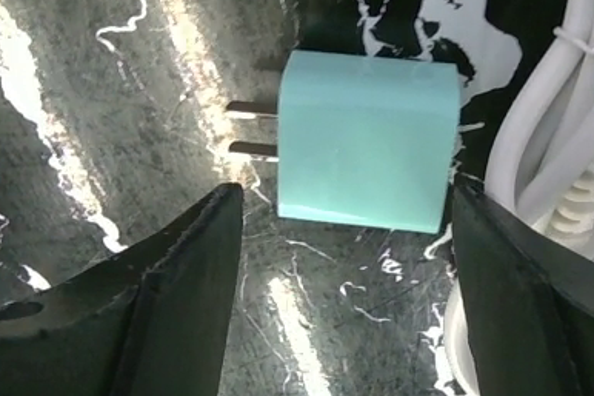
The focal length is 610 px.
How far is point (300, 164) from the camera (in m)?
0.146
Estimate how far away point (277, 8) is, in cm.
15.5
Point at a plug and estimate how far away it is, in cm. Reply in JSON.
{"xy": [368, 124], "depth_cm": 13.9}
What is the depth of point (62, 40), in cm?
16.4
